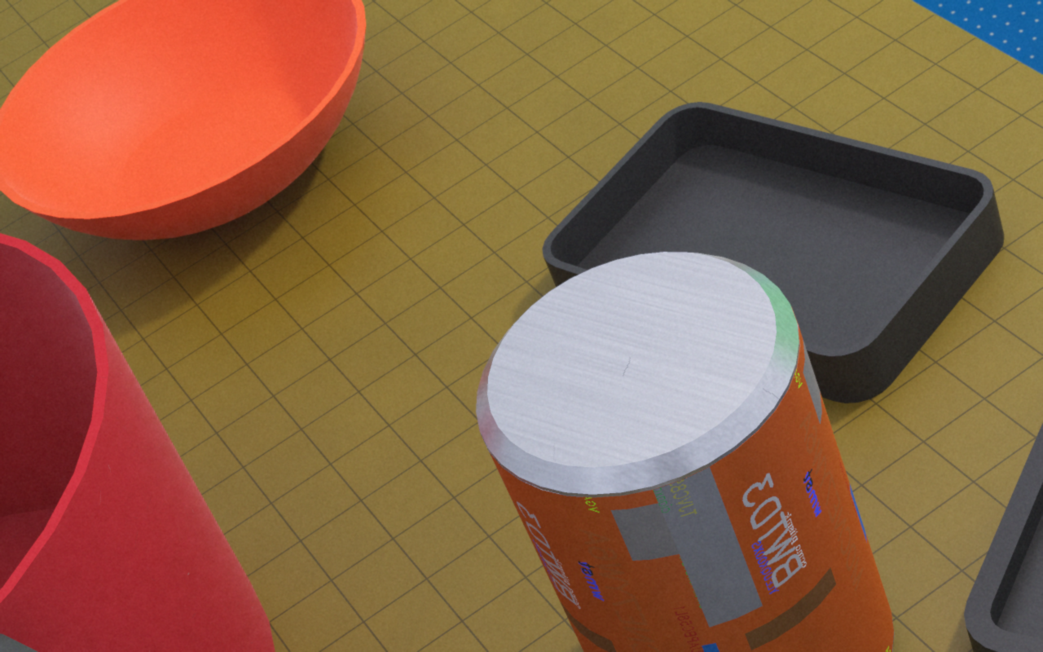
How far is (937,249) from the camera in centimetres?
64.4

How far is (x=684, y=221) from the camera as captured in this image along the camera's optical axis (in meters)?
0.689

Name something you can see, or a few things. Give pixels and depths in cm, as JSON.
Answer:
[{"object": "can", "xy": [680, 464], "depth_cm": 46.5}, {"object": "tray", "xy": [803, 227], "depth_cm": 66.9}]

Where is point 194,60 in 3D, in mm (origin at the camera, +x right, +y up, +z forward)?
(-121, 98, 827)

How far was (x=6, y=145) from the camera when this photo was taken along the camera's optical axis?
78.3 cm

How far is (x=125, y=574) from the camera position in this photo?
527 mm

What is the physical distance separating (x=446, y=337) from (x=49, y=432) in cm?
12.3

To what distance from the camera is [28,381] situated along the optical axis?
64.2 cm

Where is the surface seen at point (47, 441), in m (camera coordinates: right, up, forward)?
(-0.140, -0.034, 0.660)

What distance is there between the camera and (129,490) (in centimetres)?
53.3

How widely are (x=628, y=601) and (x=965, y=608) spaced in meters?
0.095

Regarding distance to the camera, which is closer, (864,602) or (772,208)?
(864,602)

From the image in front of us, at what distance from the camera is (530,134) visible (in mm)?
752

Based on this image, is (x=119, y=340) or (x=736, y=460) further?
(x=119, y=340)

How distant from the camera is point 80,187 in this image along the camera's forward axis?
79.3cm

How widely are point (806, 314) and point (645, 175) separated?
0.087m

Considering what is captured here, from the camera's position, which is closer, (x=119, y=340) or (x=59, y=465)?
(x=59, y=465)

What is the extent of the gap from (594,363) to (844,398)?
0.467 feet
